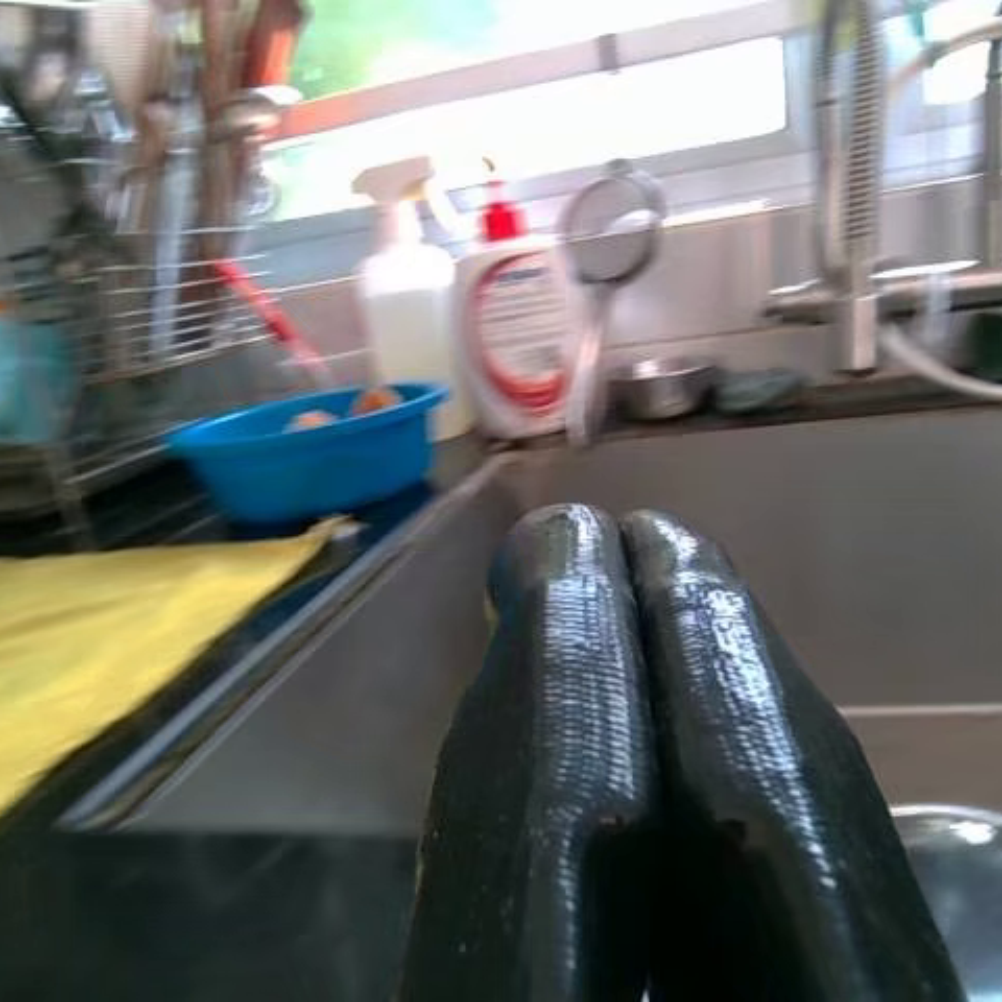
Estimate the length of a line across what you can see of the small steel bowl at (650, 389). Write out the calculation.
True size ≈ 6.8 cm
Opposite edges: (613, 393), (713, 384)
Size in the image = √((713 − 613)² + (393 − 384)²) = 100 px
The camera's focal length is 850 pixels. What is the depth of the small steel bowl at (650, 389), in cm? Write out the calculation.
Depth = focal length × true size / size in the image = 850 × 6.8 / 100 = 57.8 cm
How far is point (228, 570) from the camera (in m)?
0.397
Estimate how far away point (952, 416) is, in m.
0.526
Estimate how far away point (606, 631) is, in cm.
7.1
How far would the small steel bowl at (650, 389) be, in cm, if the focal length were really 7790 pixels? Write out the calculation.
Depth = focal length × true size / size in the image = 7790 × 6.8 / 100 = 529.7 cm
